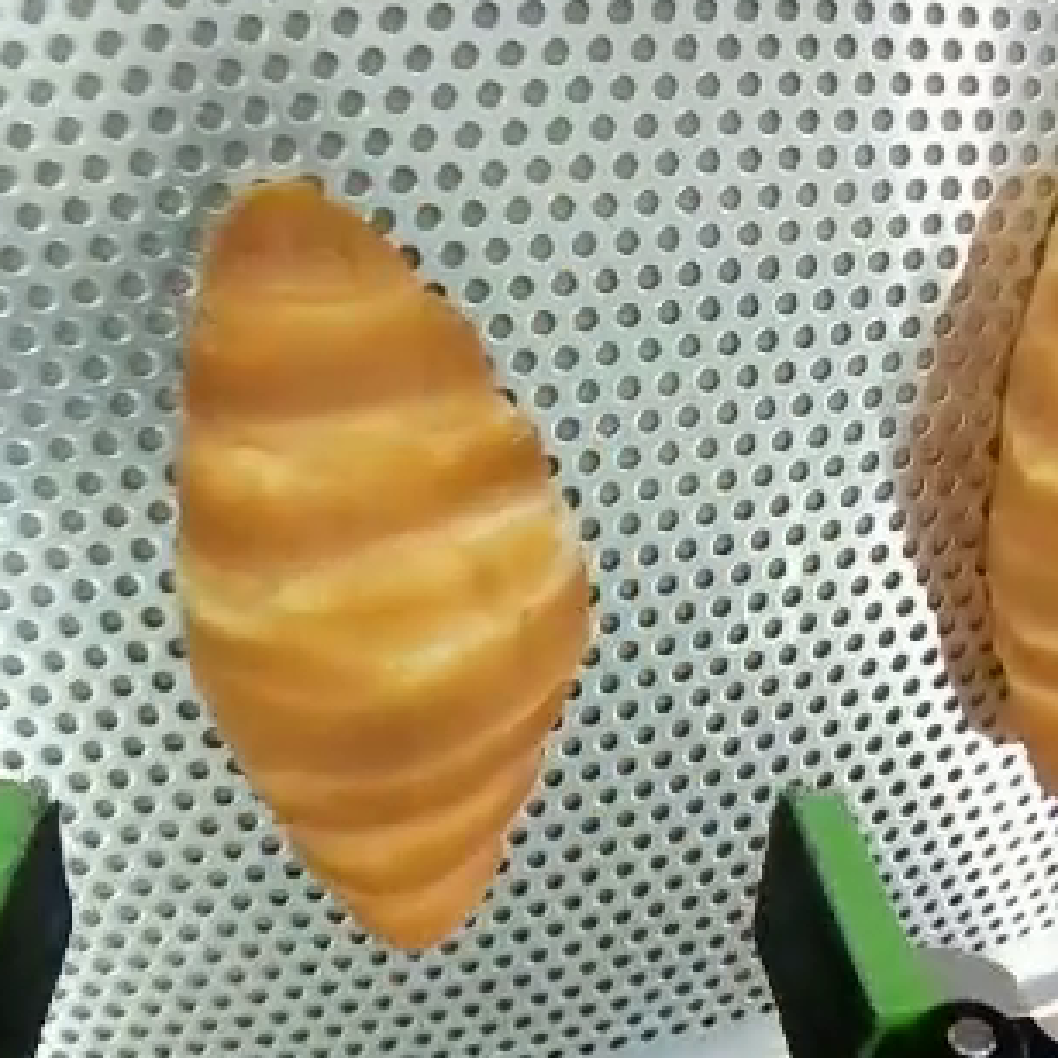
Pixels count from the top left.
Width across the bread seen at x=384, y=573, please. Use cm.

6.5 cm

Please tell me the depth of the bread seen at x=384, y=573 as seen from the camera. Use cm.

18.6 cm

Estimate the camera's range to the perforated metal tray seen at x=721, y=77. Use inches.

8.5 in

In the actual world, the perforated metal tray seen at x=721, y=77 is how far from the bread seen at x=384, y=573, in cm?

11.0 cm

